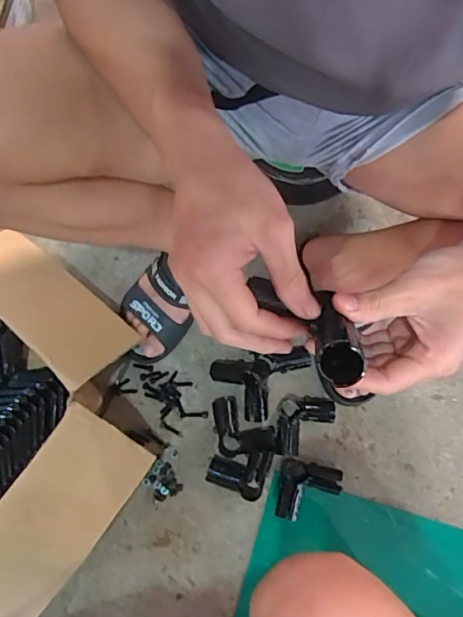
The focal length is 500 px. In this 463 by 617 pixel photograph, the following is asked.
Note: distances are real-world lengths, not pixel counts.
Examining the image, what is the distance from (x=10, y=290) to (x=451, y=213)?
546 mm

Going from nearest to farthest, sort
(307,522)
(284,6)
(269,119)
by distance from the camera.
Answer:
(284,6)
(269,119)
(307,522)

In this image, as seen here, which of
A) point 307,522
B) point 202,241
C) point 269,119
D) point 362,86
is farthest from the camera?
point 307,522

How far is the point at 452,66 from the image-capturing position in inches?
13.90

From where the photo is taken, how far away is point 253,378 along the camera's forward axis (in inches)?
27.94

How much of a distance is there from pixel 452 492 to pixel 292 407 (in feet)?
0.848

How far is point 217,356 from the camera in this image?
75.1cm

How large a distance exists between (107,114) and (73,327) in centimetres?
31.0

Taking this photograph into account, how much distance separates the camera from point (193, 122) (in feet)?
1.076

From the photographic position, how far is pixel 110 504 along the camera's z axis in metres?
0.633

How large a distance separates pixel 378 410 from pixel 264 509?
219 millimetres

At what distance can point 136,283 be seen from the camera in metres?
0.738

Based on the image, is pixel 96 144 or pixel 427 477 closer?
pixel 96 144

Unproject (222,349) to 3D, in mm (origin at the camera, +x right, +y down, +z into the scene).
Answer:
(-13, 62, 756)

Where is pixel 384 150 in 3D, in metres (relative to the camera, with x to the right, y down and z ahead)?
(0.169, -0.174, 0.546)

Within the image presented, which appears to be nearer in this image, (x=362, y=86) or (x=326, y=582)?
(x=326, y=582)

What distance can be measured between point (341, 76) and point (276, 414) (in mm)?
476

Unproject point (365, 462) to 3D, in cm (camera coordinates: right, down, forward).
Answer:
(19.5, 22.5, 72.5)

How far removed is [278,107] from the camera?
0.511 m

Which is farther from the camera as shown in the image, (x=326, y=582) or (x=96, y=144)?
(x=96, y=144)

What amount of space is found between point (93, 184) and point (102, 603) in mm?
566

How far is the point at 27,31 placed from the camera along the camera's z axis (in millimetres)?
417

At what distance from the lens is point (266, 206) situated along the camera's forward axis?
0.313m
